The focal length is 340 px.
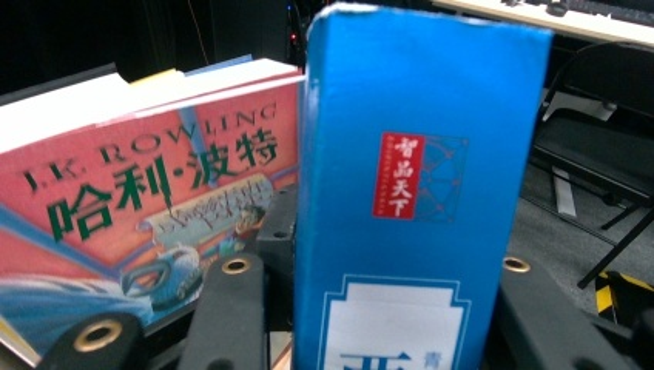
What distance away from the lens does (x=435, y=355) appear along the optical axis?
0.203ft

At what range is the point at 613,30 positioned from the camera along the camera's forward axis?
3.498 ft

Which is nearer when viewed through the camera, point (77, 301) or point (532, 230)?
point (77, 301)

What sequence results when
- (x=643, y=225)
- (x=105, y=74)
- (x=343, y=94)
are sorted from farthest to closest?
(x=643, y=225), (x=105, y=74), (x=343, y=94)

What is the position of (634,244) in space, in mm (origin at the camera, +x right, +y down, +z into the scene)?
(1302, 246, 1401)

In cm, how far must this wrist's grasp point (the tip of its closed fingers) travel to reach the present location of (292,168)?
10.5

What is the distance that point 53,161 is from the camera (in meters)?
0.129

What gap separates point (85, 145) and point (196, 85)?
6.1 cm

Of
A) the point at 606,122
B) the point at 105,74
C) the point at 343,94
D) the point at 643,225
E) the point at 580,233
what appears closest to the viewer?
the point at 343,94

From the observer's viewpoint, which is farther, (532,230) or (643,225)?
(532,230)

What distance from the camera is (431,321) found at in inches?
2.37

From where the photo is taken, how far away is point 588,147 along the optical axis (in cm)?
110.2

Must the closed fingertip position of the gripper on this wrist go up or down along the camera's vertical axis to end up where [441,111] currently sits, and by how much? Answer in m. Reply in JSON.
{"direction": "up", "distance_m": 0.020}

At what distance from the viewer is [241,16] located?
1.272 m

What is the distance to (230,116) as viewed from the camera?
6.58 inches

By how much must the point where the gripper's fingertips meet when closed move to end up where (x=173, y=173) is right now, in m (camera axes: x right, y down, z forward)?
(-0.084, -0.014, 0.052)

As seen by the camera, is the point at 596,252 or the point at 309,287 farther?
the point at 596,252

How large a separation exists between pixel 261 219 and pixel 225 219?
0.086 ft

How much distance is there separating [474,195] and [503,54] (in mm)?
22

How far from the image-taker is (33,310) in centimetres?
13.6

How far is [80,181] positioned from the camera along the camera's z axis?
138 millimetres

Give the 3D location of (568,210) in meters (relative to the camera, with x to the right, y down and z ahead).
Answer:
(1.063, 0.107, 1.454)

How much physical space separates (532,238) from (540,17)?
32.05 inches

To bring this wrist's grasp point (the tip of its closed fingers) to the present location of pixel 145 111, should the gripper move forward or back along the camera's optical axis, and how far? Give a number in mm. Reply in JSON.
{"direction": "forward", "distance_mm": 33}

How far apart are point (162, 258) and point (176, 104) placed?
84 mm

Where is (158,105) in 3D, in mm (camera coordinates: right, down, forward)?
(-75, -36, 149)

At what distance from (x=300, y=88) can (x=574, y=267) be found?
147.7cm
